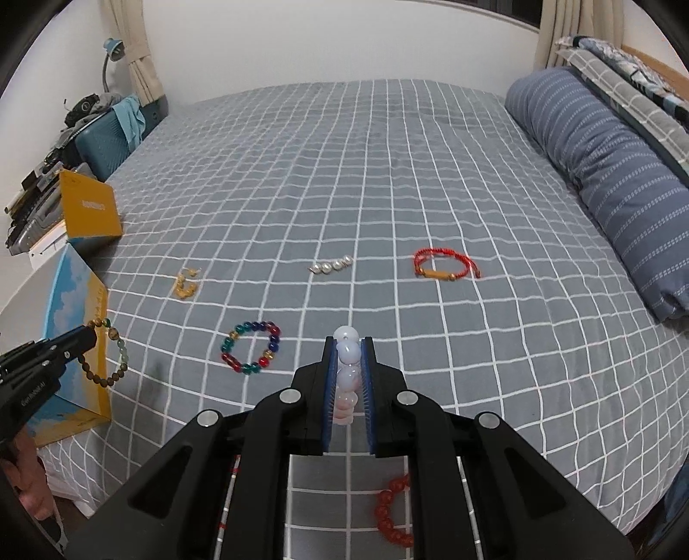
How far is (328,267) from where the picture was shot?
31.1 centimetres

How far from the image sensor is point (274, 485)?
0.137 ft

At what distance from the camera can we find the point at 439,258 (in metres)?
0.320

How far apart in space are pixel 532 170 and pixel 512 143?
0.500 ft

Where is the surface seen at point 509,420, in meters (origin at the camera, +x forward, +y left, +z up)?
(0.193, -0.149, -0.132)

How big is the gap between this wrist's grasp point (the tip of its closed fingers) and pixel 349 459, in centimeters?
12.6

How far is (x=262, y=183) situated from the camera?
1.518 feet

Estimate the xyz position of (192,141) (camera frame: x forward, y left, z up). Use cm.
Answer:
(68.2, 53.3, 46.5)

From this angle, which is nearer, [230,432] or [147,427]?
[230,432]

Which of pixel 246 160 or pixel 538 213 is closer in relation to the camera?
pixel 538 213

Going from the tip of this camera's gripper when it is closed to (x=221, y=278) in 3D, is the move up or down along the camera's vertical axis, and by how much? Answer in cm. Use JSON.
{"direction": "up", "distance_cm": 3.9}

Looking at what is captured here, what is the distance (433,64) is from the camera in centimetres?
72.2

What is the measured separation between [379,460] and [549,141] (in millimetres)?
796

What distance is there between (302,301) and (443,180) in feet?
1.167

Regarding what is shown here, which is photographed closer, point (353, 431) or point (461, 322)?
point (353, 431)

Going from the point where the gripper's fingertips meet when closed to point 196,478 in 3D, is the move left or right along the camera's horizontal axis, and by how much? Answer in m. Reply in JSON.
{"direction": "left", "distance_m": 0.035}

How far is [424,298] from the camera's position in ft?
0.928

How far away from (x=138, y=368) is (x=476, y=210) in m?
0.535

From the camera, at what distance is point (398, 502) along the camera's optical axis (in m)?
0.160

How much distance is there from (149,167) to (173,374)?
74.9cm

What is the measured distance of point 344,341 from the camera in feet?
0.383

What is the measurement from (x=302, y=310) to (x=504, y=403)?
0.228 m

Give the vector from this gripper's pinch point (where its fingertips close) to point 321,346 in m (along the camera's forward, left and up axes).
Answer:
(0.122, 0.031, -0.027)

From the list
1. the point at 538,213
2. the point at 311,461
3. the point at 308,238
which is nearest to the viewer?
the point at 311,461

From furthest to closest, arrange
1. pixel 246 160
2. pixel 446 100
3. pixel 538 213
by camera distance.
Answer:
pixel 446 100 → pixel 246 160 → pixel 538 213

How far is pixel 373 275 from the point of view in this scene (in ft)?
1.009

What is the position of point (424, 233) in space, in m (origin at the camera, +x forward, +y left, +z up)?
(0.356, -0.101, 0.065)
